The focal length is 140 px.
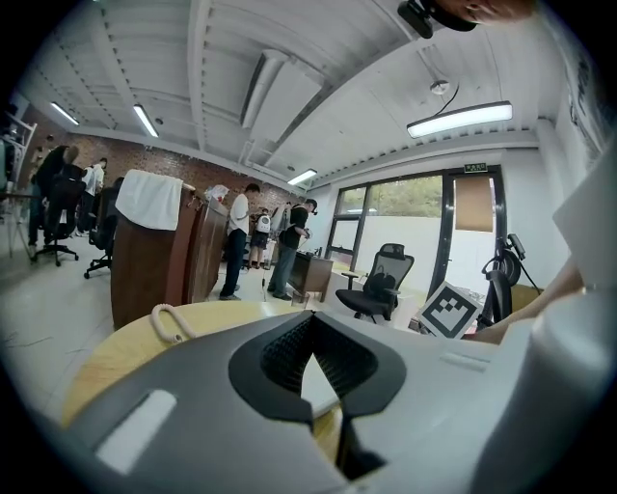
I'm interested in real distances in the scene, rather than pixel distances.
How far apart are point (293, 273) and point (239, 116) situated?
300.4 cm

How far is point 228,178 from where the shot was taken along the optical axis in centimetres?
341.0

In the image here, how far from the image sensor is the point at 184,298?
2.415 feet

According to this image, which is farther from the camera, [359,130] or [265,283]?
[265,283]

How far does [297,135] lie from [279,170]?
167.3 centimetres

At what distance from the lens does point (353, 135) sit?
208.2 centimetres

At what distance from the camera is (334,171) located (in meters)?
3.45

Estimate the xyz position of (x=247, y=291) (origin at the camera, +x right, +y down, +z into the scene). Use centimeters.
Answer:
(-93.2, 73.9, 200.9)

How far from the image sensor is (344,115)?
67.01 inches

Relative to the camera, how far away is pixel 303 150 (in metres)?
2.81

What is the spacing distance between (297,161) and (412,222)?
2881 mm

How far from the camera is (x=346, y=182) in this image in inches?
134.31

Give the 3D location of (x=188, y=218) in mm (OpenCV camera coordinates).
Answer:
(-638, -126, 630)

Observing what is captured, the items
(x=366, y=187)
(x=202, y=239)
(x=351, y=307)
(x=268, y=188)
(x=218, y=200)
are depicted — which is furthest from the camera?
(x=268, y=188)

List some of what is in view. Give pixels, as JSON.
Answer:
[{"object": "cord", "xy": [171, 322]}]

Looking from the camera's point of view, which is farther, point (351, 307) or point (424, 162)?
point (424, 162)

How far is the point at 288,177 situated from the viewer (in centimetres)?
404.6

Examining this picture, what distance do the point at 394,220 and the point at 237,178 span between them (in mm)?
3946
